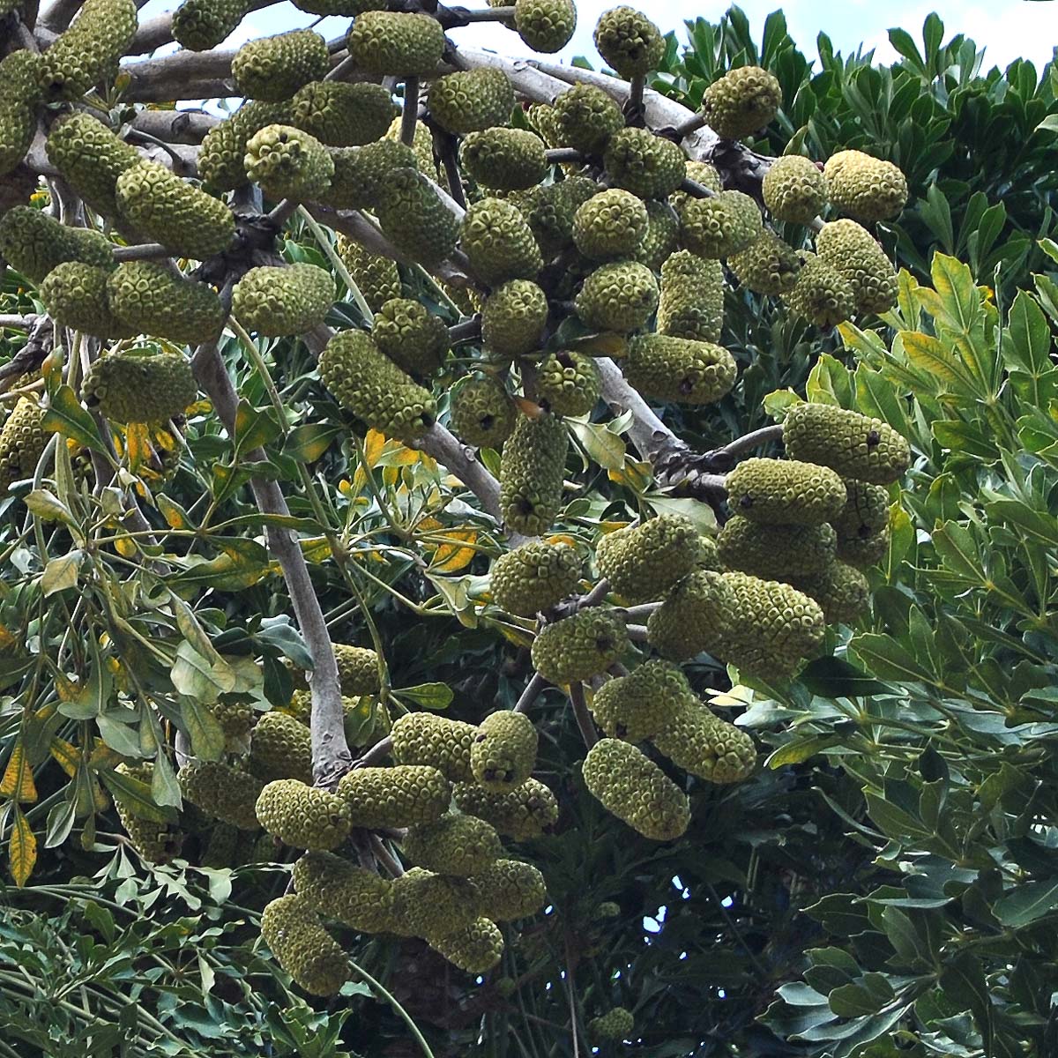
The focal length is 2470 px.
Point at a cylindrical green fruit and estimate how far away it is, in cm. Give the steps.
Position in the image: (845, 443)
Endpoints: (783, 421), (909, 464)
Size in the image = √((909 − 783)² + (464 − 421)²) = 133 px
Real size ≈ 8.0 cm
Depth = focal length × real size / size in the image = 2470 × 8.0 / 133 = 148.6 cm
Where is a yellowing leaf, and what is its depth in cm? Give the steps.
Position in the image: (22, 850)
Endpoints: (16, 805), (21, 887)
Size in the image = √((21 − 16)² + (887 − 805)²) = 82 px
Real size ≈ 6.3 cm
Depth = focal length × real size / size in the image = 2470 × 6.3 / 82 = 189.8 cm
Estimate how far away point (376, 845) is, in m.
1.58
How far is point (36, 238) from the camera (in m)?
1.45
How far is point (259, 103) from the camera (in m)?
1.47
